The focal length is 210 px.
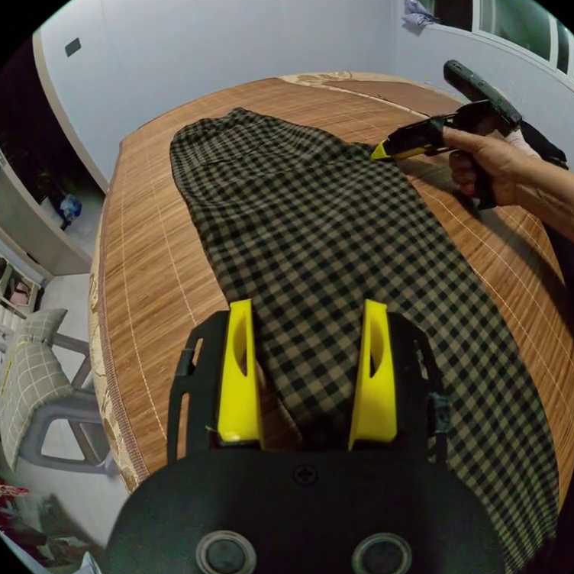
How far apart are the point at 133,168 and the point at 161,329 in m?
0.548

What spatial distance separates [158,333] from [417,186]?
15.60 inches

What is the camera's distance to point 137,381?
0.576 feet

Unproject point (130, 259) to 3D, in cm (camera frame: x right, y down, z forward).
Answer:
(-22.5, -4.4, 26.6)

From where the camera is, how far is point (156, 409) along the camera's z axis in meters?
0.160

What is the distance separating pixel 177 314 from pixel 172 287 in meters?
0.037

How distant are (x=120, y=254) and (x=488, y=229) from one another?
21.70 inches

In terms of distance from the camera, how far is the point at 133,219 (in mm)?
318

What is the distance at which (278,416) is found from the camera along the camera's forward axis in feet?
0.479

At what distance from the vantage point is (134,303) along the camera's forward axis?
0.738 ft

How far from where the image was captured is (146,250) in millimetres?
269

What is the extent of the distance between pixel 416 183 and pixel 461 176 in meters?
0.074

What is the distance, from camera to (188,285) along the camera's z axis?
22.6 centimetres

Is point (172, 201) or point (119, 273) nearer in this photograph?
point (119, 273)

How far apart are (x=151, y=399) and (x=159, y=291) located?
0.119 metres

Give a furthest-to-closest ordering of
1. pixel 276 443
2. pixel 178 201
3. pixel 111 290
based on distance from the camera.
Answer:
pixel 178 201, pixel 111 290, pixel 276 443

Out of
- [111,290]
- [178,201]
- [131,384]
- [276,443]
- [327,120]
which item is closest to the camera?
[276,443]

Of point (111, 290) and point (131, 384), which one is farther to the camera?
point (111, 290)

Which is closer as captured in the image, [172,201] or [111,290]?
[111,290]

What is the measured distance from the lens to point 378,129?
39.2 cm

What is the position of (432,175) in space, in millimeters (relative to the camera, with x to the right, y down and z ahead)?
(242, -196, 289)

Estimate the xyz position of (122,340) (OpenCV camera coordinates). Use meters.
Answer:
(-0.190, 0.055, 0.202)

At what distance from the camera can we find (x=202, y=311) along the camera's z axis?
0.207 metres
